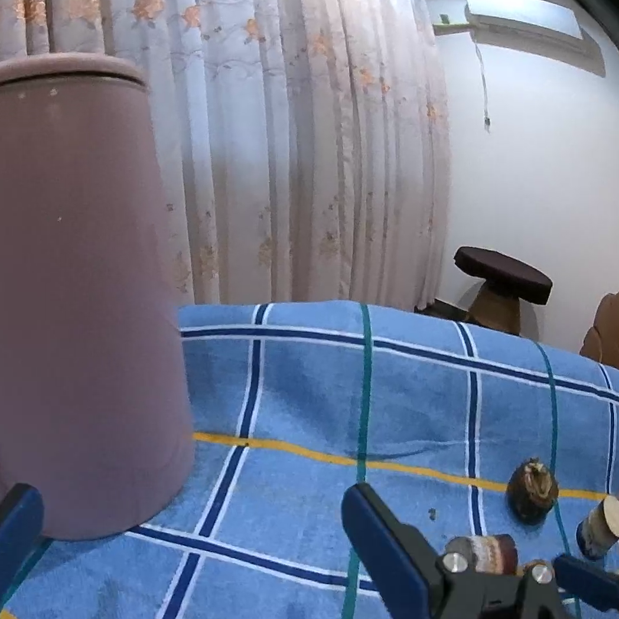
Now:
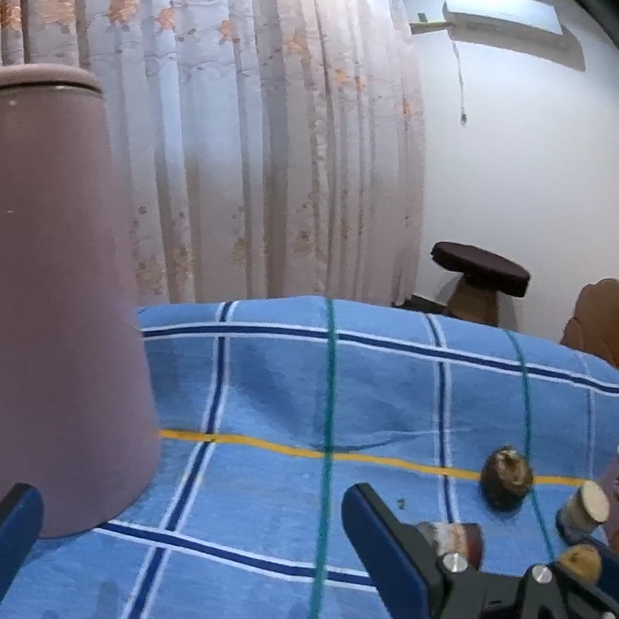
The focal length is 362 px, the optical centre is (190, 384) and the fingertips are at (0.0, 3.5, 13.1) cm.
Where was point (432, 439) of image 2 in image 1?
[463, 450]
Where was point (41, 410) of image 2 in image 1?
[76, 409]
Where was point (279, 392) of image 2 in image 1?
[315, 398]
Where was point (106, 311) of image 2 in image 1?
[147, 309]
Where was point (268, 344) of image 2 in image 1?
[304, 349]
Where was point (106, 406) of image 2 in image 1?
[144, 407]
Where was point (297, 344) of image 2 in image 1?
[333, 350]
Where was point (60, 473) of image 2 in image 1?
[89, 475]
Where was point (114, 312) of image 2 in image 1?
[156, 310]
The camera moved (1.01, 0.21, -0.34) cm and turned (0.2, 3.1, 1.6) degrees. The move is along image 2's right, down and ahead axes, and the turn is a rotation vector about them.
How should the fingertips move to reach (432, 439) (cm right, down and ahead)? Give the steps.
Match in image 1: (463, 450)
Lens distortion: too large to triangulate
Depth by eye: about 19.0 cm
Right of the camera: about 15.3 cm
Down from the camera: about 3.5 cm
From the fingertips = (right, down, depth) - fingertips = (15.3, 3.5, 19.0) - (0.0, 3.5, 13.1) = (15.3, 0.0, 5.9) cm
Between the fingers? no
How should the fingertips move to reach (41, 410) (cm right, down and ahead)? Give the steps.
Match in image 1: (76, 409)
Lens distortion: too large to triangulate
Depth by eye: about 14.1 cm
Right of the camera: about -6.2 cm
Down from the camera: about 1.1 cm
From the fingertips = (right, down, depth) - fingertips = (-6.2, 1.1, 14.1) - (0.0, 3.5, 13.1) = (-6.2, -2.4, 1.0) cm
Between the fingers? no
